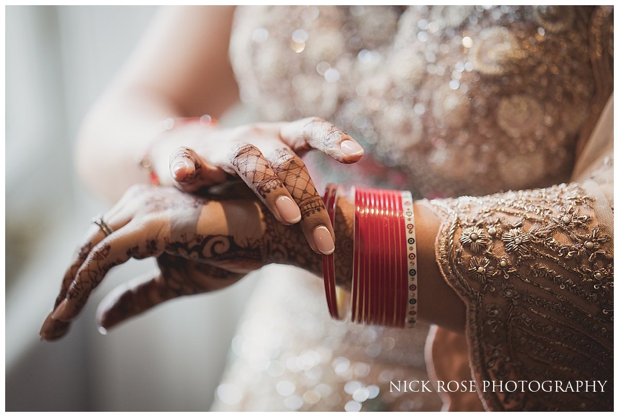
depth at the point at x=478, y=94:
36.8 centimeters.
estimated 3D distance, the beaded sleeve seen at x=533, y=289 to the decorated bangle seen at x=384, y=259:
7.0 centimeters.
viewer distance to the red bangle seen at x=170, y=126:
40.3 centimeters.
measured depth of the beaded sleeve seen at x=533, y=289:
29.5 centimeters.
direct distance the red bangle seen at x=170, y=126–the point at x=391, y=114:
13.9 centimeters.
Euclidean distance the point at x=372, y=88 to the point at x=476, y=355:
17.9 centimeters.
